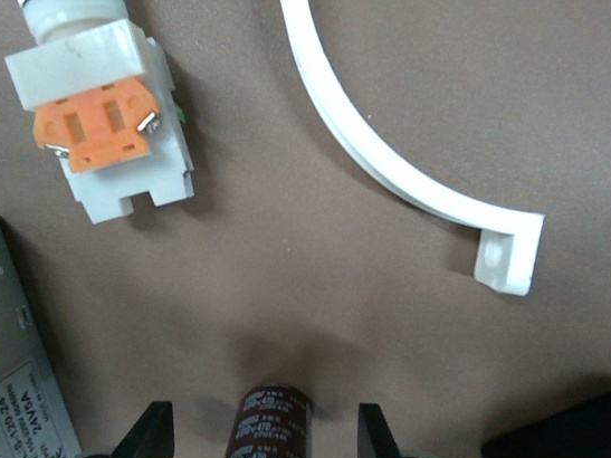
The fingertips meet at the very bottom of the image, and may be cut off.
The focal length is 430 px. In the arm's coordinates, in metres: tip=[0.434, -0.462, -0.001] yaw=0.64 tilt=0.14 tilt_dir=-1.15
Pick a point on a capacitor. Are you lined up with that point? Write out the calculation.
Capacitor: pixel (266, 457)
Where the gripper would land: (264, 436)
Error right in the image ≈ 0.005 m
Error up in the image ≈ 0.018 m (as if seen from straight overhead; perspective puts the point's pixel below the landing spot)
Image right, in the arm's axes = (cos(yaw), sin(yaw)) = (cos(0.64), sin(0.64)) = (0.802, 0.597)
Image up, in the arm's axes = (-sin(yaw), cos(yaw)) = (-0.597, 0.802)
Move = error right * image right + error up * image up = 0.005 * (0.802, 0.597) + 0.018 * (-0.597, 0.802) = (-0.007, 0.017) m
New position = tip + move = (0.434, -0.462) + (-0.007, 0.017) = (0.427, -0.445) m
Length of the move = sqrt((-0.007)^2 + 0.017^2) = 0.018 m
Lined up (within 0.02 m)? 0.018 < 0.02, so yes
